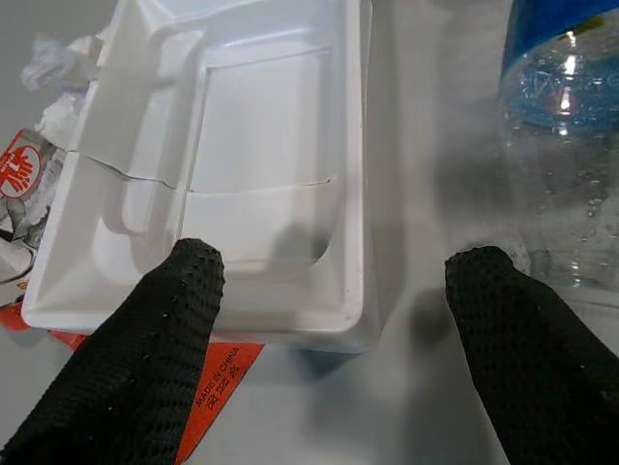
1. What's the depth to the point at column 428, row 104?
13.9 cm
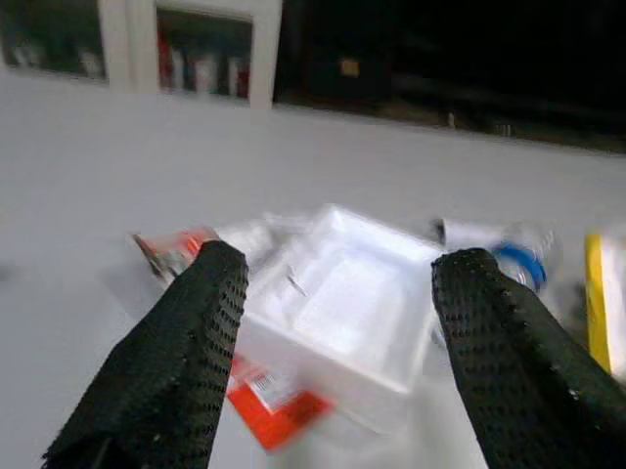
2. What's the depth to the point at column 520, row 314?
6.9 cm
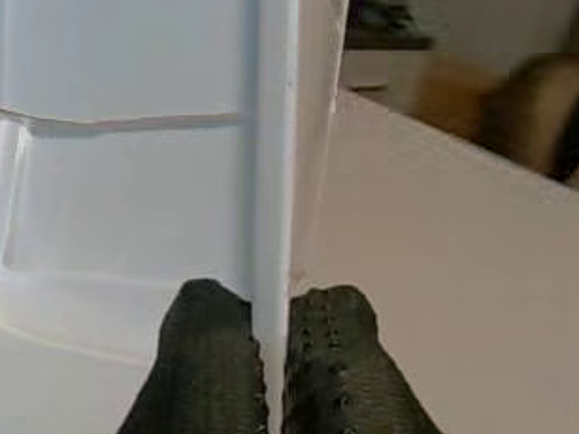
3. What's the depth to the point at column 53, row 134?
15.1 cm
